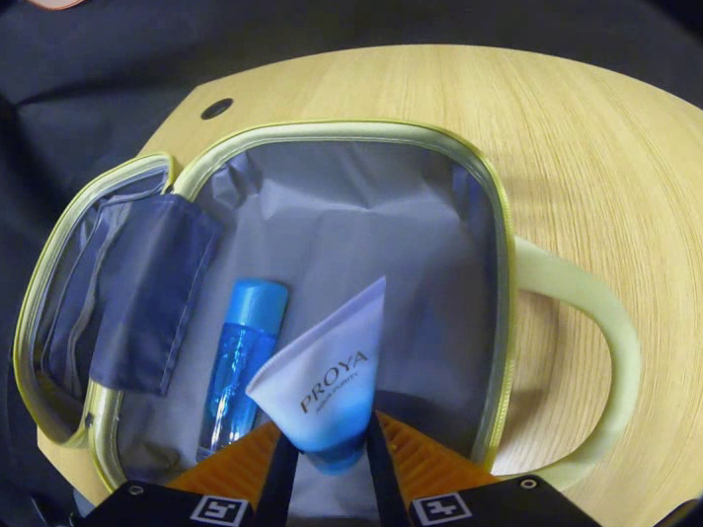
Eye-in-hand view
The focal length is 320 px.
> From where this photo was taken, how far away is the spot at pixel 226,246?
0.23m
> The spot at pixel 344,439 nearer to the lens than the blue bottle at 239,357?
yes
> I'd like the distance from the camera to the spot at pixel 532,307.
0.18m
> Compute the depth of the spot at pixel 243,125 in camera coordinates.
0.34m
> Out of the spot at pixel 457,291 and the spot at pixel 207,224, which one is the farther away?
the spot at pixel 207,224
> At what distance from the camera does the spot at pixel 366,254 appear?
0.21m
> what is distance between the blue bottle at 239,357 and the spot at pixel 366,254
0.11m
